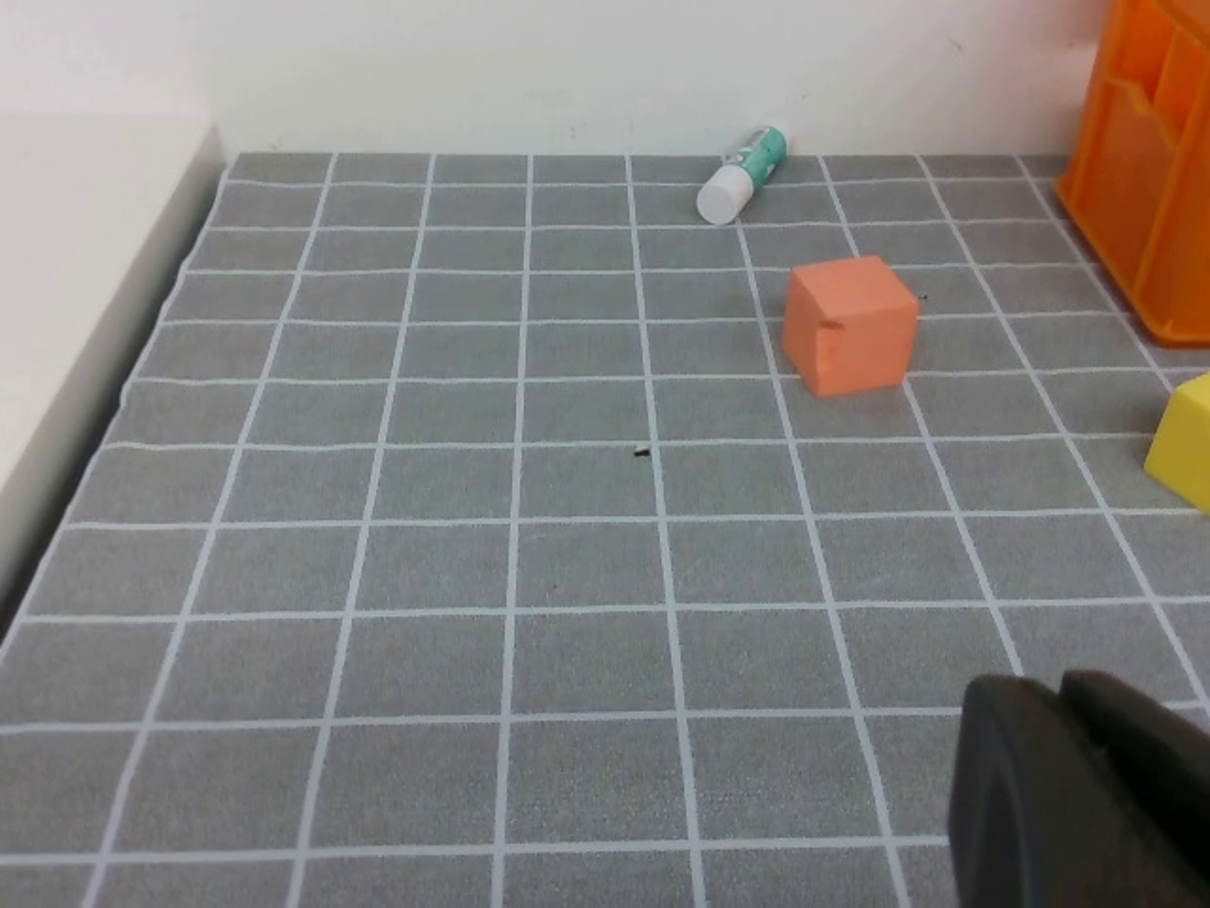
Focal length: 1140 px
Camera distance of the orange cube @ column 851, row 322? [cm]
41.0 cm
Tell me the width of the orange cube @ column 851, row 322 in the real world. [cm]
4.9 cm
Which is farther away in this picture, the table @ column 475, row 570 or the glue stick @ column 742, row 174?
The glue stick
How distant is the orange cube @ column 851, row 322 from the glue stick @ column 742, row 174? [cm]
14.7 cm
